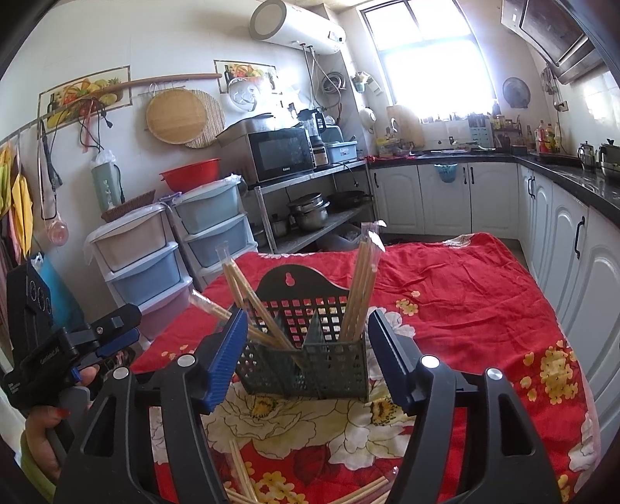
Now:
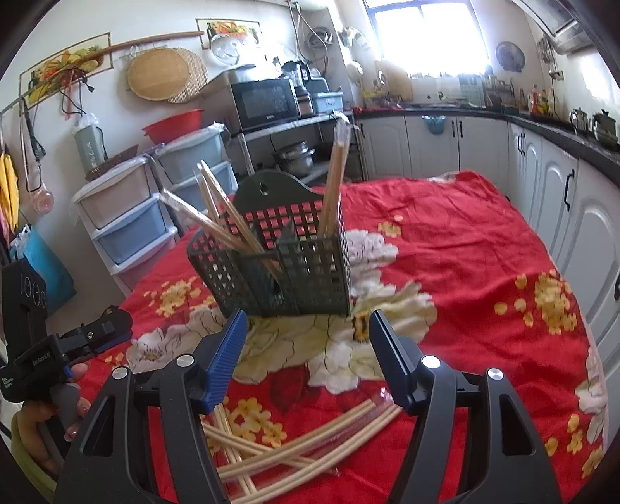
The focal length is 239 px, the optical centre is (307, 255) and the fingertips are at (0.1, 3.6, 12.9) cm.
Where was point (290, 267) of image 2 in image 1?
[316, 362]
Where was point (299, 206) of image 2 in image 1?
[324, 300]
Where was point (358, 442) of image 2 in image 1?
out of view
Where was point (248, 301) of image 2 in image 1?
[271, 382]
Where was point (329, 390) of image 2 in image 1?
[348, 467]
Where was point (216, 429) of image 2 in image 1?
[242, 496]
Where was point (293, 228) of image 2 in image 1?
[319, 325]
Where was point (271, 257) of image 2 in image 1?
[298, 354]
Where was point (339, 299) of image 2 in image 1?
[359, 387]
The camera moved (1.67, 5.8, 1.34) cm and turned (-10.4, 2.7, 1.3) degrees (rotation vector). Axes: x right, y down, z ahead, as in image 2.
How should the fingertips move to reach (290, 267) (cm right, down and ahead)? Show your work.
Match in image 1: (316, 362)
Lens distortion: too large to triangulate
Estimated depth ≈ 23.9 cm
Right of the camera = (x - centre x) · depth / focal length = (290 - 307) · 23.9 / 239 = -1.7 cm
Down from the camera = (y - centre y) · depth / focal length = (267 - 255) · 23.9 / 239 = 1.2 cm
Offset = (right, down, depth) - fingertips = (-1.7, 1.2, 23.9) - (0.1, 3.6, 12.9) = (-1.8, -2.4, 11.0) cm
Is that point where the fingertips would close? no
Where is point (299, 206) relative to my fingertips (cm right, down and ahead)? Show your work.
Match in image 1: (324, 300)
Lens distortion: small
Corrected for the turn = (324, 300) rotated by (10.4, -2.7, -1.3) degrees = (313, 256)
Parallax in y = 256 - 206 = 50 px
Pixels from centre = 256 - 255 = 1 px
Depth = (focal length · move down - pixels from centre · move ahead) / parallax = (239 · 5.8 - 1 · 1.34) / 50 = (1386.2 - 1.34) / 50 = 1384.86 / 50 = 27.7 cm
Right of the camera = (x - centre x) · depth / focal length = (299 - 307) · 27.7 / 239 = -0.9 cm
Down from the camera = (y - centre y) · depth / focal length = (206 - 255) · 27.7 / 239 = -5.7 cm
Offset = (right, down, depth) - fingertips = (-0.9, -5.7, 27.7) - (0.1, 3.6, 12.9) = (-1.0, -9.3, 14.8) cm
Is that point where the fingertips would close? no
